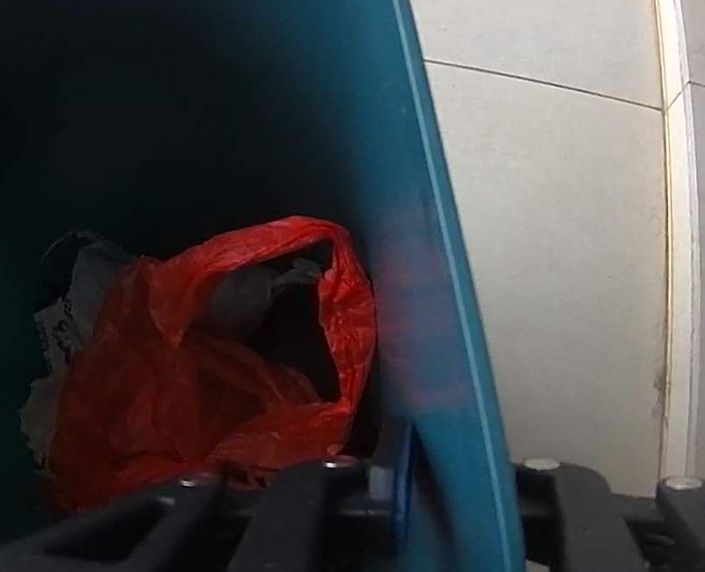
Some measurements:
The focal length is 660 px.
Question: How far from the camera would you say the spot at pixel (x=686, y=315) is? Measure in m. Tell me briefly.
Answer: The distance between the lens and the spot at pixel (x=686, y=315) is 0.362 m.

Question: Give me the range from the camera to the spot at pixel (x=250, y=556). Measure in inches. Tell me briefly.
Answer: The depth of the spot at pixel (x=250, y=556) is 2.8 in.

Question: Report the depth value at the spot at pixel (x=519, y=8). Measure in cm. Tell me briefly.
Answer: The spot at pixel (x=519, y=8) appears at a camera distance of 46.1 cm.

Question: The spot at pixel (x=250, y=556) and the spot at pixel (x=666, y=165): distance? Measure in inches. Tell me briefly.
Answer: From the spot at pixel (x=250, y=556) to the spot at pixel (x=666, y=165) it is 17.2 in.

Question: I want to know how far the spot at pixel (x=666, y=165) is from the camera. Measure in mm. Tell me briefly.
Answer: The spot at pixel (x=666, y=165) lies at roughly 419 mm from the camera.

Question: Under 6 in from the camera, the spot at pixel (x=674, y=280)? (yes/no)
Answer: no

